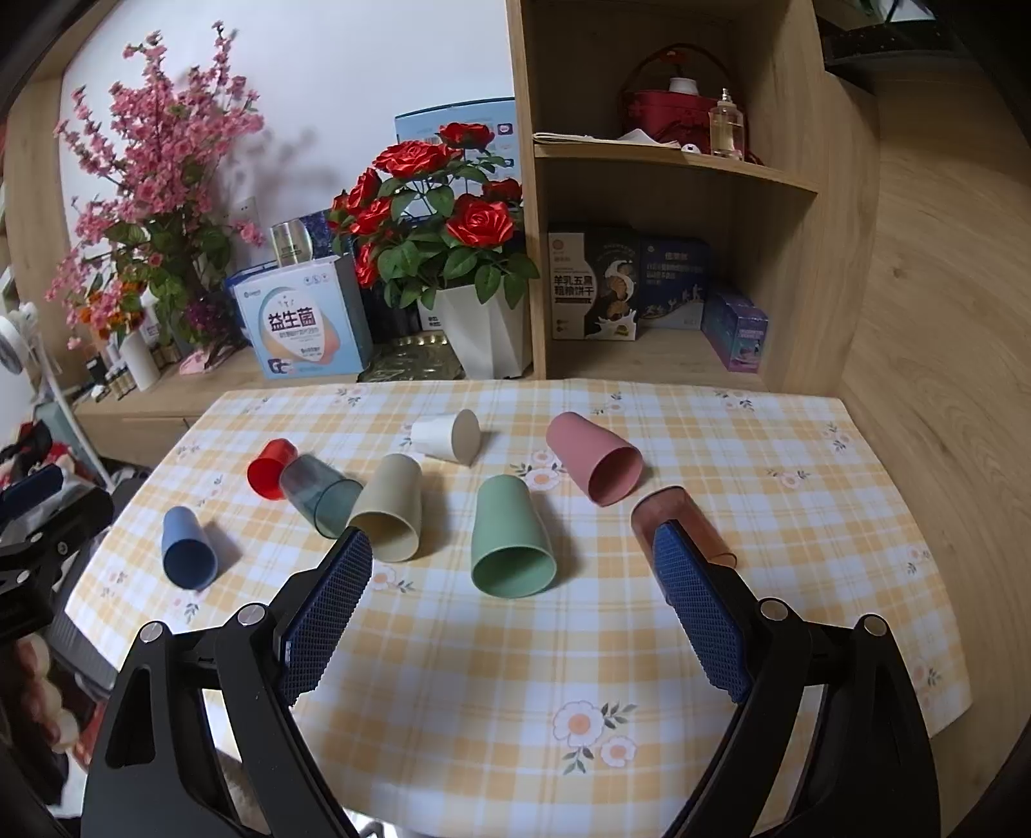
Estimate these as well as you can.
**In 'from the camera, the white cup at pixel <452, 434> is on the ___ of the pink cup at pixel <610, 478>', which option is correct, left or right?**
left

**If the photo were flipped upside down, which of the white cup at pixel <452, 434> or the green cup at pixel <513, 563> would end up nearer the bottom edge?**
the white cup

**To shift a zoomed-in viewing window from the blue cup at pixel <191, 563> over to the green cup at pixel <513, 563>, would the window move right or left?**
right

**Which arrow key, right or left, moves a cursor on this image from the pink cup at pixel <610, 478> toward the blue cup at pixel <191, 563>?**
left

